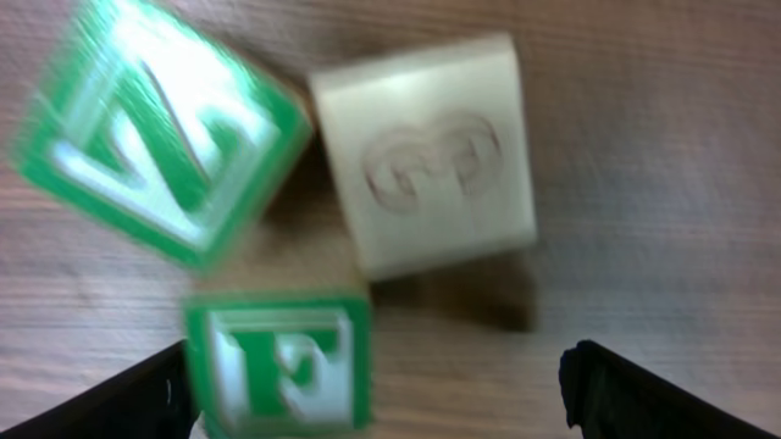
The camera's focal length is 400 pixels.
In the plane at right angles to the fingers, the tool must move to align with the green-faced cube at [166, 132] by 2.9 centimeters to the left and 5.9 centimeters up.
